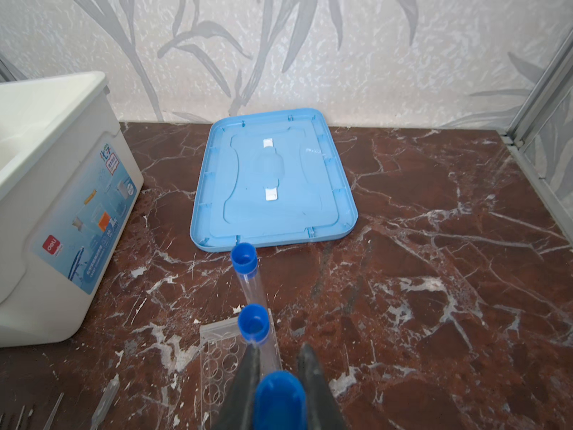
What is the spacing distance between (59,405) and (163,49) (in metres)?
0.588

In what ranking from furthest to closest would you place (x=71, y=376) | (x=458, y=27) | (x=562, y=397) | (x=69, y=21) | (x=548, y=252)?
(x=69, y=21) > (x=458, y=27) > (x=548, y=252) > (x=71, y=376) > (x=562, y=397)

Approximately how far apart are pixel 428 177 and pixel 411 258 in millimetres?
163

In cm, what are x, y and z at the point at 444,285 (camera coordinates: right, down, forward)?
(18.8, 7.9, 29.8)

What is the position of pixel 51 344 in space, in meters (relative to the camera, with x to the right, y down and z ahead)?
(-0.282, 0.145, 0.275)

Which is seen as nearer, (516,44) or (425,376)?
(425,376)

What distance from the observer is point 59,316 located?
254mm

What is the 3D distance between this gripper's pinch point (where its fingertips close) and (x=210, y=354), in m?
0.205

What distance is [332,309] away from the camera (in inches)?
11.29

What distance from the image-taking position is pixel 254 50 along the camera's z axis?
49.1 cm

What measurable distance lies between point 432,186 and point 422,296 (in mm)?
188

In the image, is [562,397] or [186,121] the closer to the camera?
[562,397]

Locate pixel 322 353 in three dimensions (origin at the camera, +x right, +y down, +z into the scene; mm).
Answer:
(37, 138, 258)

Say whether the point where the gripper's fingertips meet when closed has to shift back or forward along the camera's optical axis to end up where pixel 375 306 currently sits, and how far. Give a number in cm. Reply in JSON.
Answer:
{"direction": "forward", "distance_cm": 19.3}

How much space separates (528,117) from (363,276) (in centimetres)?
46.4

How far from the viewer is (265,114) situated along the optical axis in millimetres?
542

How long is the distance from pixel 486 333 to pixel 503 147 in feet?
1.124

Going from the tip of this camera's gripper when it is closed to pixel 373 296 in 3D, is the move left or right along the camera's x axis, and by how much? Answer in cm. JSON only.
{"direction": "right", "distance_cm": 10.9}

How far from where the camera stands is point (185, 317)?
28.8 cm

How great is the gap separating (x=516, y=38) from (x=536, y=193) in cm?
24.8

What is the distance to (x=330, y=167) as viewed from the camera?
16.99 inches

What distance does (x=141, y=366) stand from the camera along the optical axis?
0.256m

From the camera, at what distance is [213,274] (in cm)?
32.2

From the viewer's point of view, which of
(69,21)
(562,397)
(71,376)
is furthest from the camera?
(69,21)

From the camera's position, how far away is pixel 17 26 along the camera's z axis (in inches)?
20.42

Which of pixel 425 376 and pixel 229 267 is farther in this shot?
pixel 229 267

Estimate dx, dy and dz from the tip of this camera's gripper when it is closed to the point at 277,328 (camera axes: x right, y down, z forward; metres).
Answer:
(-0.005, 0.071, 0.182)
